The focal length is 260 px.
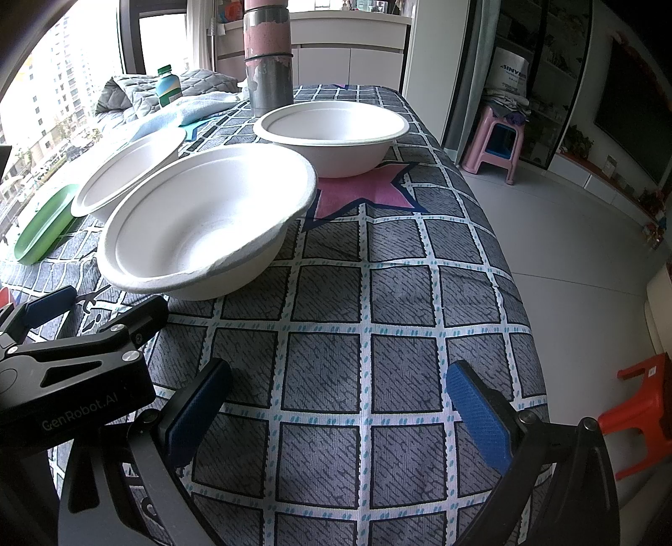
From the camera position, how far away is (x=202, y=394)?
0.077 meters

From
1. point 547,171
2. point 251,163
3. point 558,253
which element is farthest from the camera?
point 547,171

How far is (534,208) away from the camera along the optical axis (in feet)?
3.551

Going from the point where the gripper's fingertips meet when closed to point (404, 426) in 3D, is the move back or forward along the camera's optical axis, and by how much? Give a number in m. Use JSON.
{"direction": "back", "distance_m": 0.030}

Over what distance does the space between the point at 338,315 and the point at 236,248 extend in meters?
0.060

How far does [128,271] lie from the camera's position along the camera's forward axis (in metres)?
0.096

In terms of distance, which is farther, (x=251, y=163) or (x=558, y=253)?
(x=558, y=253)

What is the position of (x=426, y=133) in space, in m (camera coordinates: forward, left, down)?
(0.269, -0.109, -0.191)

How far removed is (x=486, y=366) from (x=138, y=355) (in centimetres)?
15.0

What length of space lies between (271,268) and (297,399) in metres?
0.074

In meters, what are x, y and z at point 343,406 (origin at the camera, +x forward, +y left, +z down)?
(0.105, -0.002, 0.052)

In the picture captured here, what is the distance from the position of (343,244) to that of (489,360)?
0.348 feet

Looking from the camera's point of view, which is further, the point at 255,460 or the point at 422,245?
the point at 422,245

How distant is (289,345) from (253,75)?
1.242 feet

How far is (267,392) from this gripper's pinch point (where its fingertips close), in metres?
0.041

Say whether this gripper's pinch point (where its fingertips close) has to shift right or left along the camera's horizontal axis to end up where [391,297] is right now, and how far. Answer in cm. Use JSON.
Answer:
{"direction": "right", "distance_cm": 2.6}

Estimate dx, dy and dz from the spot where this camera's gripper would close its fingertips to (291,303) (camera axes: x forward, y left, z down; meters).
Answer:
(0.004, 0.026, -0.028)

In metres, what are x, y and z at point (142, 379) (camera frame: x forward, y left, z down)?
(0.067, 0.069, 0.032)

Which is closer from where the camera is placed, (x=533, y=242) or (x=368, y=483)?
(x=368, y=483)

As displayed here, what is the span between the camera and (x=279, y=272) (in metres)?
0.143

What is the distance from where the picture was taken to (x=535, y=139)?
3.923ft

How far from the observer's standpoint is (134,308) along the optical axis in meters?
0.099

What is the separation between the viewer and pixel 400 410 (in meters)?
0.103

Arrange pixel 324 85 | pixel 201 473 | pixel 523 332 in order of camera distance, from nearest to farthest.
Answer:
pixel 201 473 → pixel 523 332 → pixel 324 85

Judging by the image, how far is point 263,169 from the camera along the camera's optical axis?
156 mm

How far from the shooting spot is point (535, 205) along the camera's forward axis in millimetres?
1100

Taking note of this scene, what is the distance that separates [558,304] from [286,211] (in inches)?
42.16
